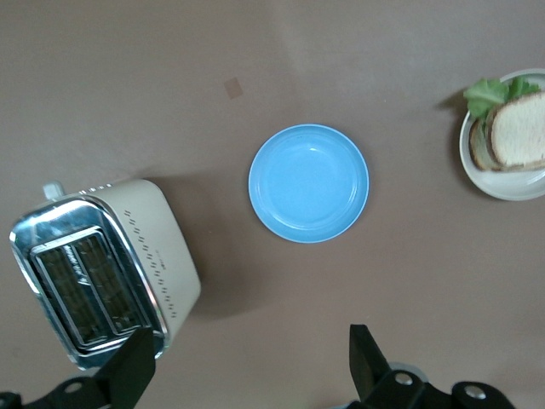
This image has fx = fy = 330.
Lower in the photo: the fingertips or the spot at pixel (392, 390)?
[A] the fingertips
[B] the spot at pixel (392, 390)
B
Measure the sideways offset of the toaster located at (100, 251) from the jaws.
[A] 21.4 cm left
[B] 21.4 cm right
A
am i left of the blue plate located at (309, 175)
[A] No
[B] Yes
B
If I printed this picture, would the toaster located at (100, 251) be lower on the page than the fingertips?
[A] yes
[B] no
B
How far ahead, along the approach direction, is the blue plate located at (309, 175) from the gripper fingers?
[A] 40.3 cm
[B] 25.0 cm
A
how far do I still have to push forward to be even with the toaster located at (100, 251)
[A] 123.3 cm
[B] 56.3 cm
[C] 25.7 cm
C
